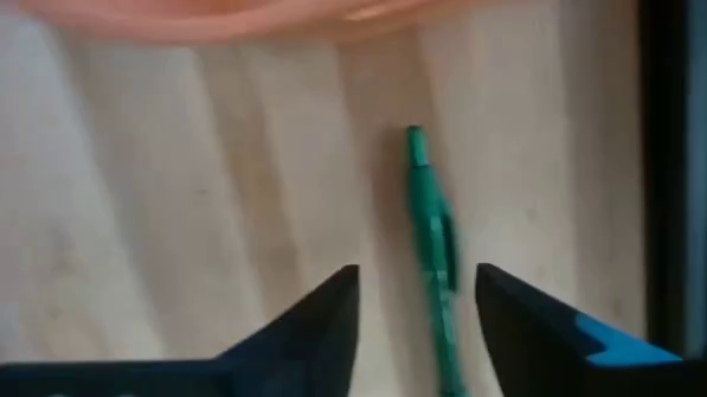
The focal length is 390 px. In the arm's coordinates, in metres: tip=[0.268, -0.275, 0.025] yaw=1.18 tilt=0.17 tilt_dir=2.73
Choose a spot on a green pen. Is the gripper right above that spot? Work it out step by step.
Green pen: pixel (432, 273)
Going straight down, the gripper lands at: (415, 249)
Gap right in the picture ~ 0.007 m
Gap up in the picture ~ -0.008 m
Picture right, in the arm's axes = (cos(yaw), sin(yaw)) = (cos(1.18), sin(1.18)) = (0.381, 0.925)
Picture up, in the arm's axes = (-sin(yaw), cos(yaw)) = (-0.925, 0.381)
Move = gap right * picture right + gap up * picture up = 0.007 * (0.381, 0.925) + (-0.008) * (-0.925, 0.381) = (0.010, 0.003) m
Target = tip + move = (0.268, -0.275) + (0.010, 0.003) = (0.278, -0.272) m
Length of the move = sqrt(0.010**2 + 0.003**2) = 0.010 m
Lined up (within 0.02 m)? 0.010 < 0.02, so yes
